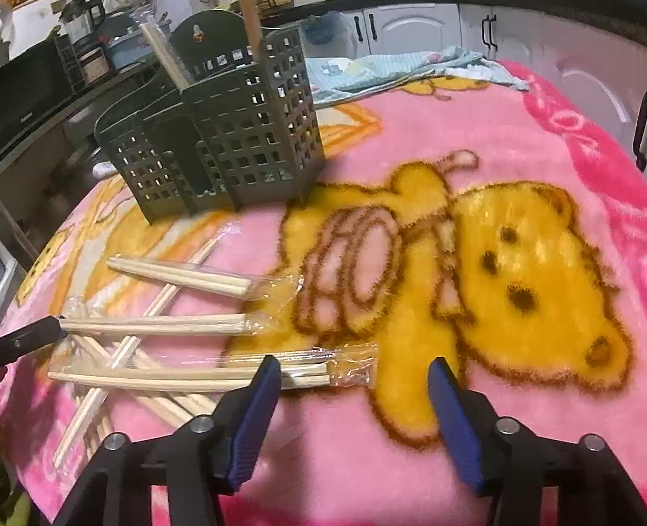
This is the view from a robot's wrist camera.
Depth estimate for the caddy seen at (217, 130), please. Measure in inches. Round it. 7 inches from the camera.
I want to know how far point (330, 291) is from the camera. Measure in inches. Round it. Depth: 6 inches.
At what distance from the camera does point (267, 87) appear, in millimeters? 159 millimeters or so.
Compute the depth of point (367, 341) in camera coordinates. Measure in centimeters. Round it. The depth is 14 centimeters.
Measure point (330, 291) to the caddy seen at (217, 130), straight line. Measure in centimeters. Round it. Estimated: 13 centimeters.
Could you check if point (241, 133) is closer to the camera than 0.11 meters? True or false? false
